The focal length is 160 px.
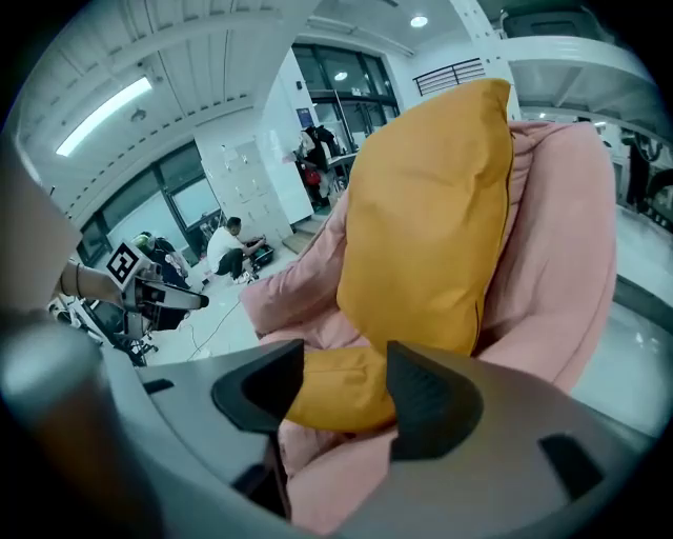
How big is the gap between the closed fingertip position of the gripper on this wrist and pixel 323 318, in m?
0.39

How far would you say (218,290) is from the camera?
84.13 inches

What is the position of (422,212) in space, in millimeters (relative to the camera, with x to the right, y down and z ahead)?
(100, -68, 179)

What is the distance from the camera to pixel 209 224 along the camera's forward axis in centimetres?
252.7

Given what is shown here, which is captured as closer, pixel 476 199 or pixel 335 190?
pixel 476 199

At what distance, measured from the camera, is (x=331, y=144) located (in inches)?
105.86

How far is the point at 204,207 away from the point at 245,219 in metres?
1.16

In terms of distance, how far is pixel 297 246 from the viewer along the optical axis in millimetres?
2186

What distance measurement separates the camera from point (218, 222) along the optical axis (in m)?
2.60

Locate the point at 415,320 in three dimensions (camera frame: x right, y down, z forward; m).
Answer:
(0.101, 0.073, 0.199)

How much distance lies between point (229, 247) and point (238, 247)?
4.65 inches

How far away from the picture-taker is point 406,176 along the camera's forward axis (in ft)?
0.65

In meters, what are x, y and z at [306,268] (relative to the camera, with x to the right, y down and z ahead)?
(-0.109, 0.007, 0.480)

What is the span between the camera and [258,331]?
0.46 m

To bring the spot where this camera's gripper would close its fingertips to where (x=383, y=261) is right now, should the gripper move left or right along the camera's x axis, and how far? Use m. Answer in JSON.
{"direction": "right", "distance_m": 0.072}

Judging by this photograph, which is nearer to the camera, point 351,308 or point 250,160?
point 351,308

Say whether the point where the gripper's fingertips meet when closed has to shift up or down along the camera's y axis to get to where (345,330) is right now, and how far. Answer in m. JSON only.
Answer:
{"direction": "down", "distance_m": 0.128}

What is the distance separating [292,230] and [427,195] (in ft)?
9.52

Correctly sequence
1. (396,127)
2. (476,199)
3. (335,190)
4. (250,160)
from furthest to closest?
(335,190) > (250,160) > (396,127) > (476,199)

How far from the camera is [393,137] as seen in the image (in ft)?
0.71

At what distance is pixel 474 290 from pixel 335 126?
4.71m

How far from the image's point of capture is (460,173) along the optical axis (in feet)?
0.46

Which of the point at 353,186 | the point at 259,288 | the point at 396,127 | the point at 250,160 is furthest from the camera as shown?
the point at 250,160

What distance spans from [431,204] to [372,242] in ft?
0.38

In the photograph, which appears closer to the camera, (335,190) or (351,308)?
(351,308)

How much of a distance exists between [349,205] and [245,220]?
2589mm

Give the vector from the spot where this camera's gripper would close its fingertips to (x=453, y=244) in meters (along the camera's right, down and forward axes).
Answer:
(0.130, -0.077, 0.046)
